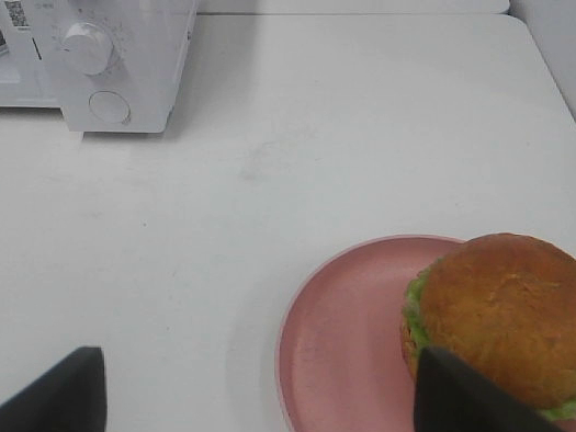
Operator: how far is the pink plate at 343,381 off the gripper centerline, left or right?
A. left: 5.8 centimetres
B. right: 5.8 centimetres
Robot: B.
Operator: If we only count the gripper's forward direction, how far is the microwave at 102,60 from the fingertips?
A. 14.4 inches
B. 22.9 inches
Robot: A.
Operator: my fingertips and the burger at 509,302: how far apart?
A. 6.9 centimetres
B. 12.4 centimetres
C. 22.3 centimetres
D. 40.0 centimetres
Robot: C.
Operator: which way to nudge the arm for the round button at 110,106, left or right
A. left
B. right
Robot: A.
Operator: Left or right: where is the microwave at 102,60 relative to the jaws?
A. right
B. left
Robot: B.
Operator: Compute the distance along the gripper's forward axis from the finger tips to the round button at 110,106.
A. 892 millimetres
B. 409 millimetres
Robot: B.
